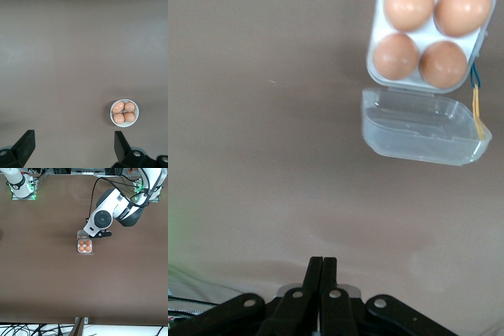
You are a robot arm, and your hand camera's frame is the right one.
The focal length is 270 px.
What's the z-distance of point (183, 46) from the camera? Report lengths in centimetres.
approximately 30.0 cm
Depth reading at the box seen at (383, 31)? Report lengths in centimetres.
approximately 25.5 cm
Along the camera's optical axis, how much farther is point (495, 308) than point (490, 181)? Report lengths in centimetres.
approximately 18.6 cm
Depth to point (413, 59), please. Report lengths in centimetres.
approximately 25.3 cm
